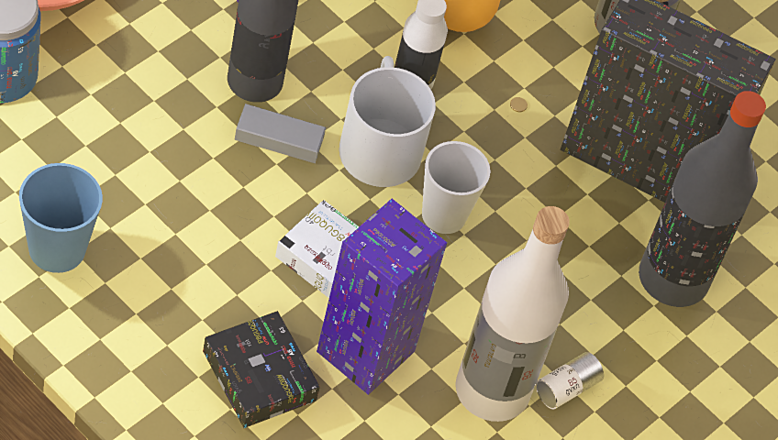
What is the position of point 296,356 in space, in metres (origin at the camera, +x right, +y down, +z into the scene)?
(-0.090, 0.133, 2.487)

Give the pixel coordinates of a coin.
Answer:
(518, 104)

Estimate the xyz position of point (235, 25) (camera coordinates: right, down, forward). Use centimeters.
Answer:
(-15.8, -20.0, 262.3)

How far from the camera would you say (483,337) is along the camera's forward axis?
2.417 meters

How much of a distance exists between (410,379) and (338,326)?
0.107 m

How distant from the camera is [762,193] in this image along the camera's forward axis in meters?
2.716

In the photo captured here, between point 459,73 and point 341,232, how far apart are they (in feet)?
0.889

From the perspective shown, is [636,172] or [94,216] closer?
[94,216]

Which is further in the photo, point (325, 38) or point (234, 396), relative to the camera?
point (325, 38)

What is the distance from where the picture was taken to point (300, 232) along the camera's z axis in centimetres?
256.8

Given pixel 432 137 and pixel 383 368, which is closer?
pixel 383 368

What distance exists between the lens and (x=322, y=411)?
8.171ft

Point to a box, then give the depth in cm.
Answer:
[657, 93], 256.8 cm

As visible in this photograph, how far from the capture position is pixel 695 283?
2.585 m

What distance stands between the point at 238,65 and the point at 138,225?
0.668 feet

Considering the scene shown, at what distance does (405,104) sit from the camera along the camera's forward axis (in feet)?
8.736

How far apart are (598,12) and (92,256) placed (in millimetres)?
634

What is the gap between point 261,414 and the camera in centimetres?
246.1

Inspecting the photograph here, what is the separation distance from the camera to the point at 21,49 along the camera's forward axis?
2.569 meters
